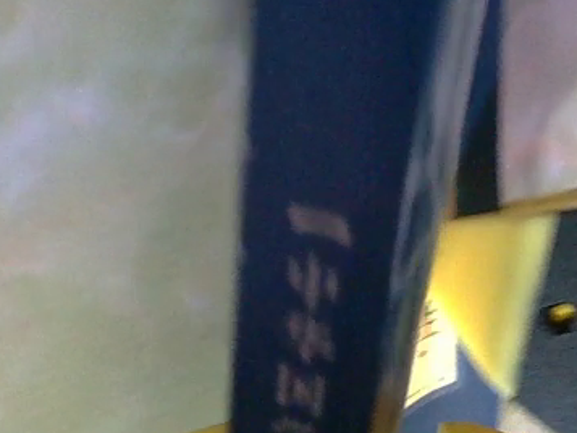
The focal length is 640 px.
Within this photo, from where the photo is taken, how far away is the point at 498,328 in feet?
0.380

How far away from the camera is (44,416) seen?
0.099m

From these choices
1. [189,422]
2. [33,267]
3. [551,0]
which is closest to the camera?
[33,267]

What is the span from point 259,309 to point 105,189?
6.0cm

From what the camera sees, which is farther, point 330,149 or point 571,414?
point 571,414

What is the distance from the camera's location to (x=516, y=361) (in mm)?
114

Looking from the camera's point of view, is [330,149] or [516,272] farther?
[516,272]

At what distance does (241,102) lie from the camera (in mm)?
111

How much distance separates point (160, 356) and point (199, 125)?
0.040 metres

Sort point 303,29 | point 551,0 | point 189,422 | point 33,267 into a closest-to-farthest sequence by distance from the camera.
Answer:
point 303,29, point 33,267, point 189,422, point 551,0

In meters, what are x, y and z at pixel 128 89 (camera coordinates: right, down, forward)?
(-0.024, -0.019, 0.097)

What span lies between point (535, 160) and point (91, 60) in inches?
5.50

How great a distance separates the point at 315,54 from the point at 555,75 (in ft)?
0.550

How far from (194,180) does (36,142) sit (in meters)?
0.027

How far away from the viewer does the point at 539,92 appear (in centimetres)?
18.0

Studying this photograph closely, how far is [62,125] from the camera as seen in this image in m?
0.092

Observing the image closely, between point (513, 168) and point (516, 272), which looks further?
point (513, 168)

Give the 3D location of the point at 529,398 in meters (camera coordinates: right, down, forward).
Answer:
(0.044, 0.034, 0.114)

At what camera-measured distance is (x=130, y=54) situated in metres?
0.096

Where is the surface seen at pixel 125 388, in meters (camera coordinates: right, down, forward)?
(-0.027, 0.029, 0.108)

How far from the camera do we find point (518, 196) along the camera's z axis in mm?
184

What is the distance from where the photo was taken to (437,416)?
0.164m
